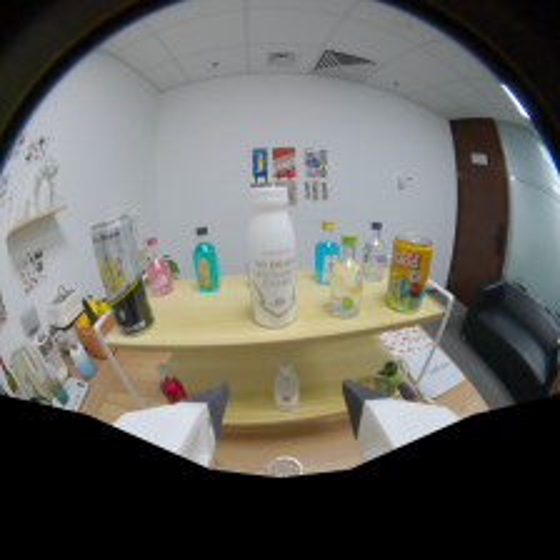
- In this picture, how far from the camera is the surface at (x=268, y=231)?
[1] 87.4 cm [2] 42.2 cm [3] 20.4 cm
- 3
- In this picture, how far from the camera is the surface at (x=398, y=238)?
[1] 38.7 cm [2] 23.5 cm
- 2
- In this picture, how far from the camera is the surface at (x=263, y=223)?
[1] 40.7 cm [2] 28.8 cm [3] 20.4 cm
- 3
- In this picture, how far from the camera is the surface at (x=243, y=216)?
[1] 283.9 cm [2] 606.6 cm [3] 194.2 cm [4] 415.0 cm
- 3
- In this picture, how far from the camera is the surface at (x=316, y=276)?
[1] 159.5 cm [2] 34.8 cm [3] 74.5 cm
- 2
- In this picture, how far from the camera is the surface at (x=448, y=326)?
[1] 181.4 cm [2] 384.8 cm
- 1
